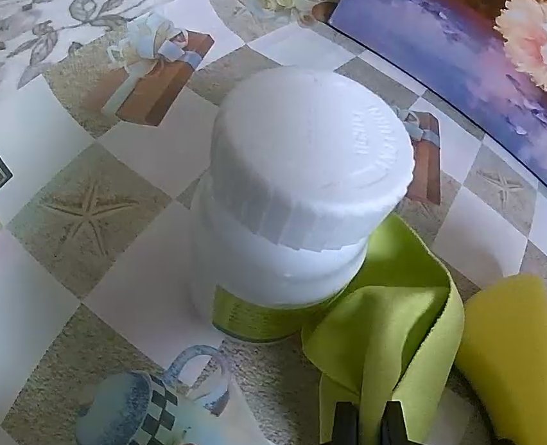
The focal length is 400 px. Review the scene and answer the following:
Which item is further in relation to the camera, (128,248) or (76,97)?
(76,97)

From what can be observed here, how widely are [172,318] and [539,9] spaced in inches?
12.52

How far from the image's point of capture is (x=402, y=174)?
0.091m

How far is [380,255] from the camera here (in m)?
0.139

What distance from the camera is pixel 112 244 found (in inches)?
6.90

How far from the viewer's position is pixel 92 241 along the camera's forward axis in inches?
6.87

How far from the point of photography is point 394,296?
11.8 cm

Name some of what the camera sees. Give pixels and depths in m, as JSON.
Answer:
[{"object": "bottle", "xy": [300, 179], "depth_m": 0.084}, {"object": "sponge", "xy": [517, 359], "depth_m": 0.150}]

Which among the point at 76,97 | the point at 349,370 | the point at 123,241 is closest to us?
the point at 349,370

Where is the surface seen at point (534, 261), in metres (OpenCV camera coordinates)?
(0.177, 0.019, 0.227)

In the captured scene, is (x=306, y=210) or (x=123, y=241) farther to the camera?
(x=123, y=241)

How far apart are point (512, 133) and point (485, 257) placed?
0.132 meters

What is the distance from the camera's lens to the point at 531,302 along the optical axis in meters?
0.159

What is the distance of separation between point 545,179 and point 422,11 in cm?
17.5

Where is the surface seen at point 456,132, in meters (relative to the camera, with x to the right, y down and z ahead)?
(0.137, -0.076, 0.279)

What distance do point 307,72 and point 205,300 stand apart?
0.085 metres

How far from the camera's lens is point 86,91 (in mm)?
209

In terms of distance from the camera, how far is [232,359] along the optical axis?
0.160 meters
